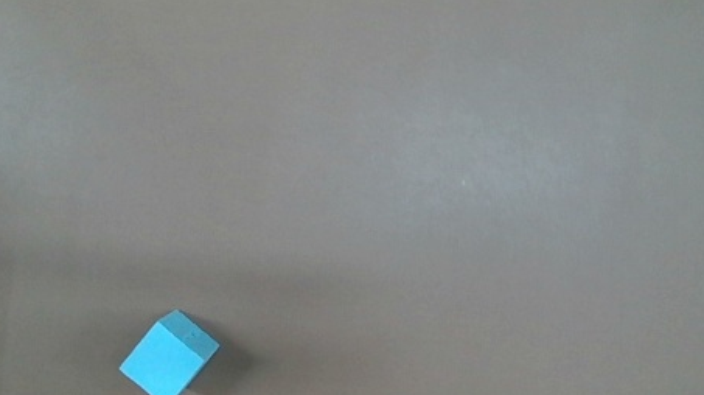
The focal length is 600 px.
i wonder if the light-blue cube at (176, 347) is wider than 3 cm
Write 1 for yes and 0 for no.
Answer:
1
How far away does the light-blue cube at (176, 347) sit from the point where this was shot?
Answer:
56.1 cm
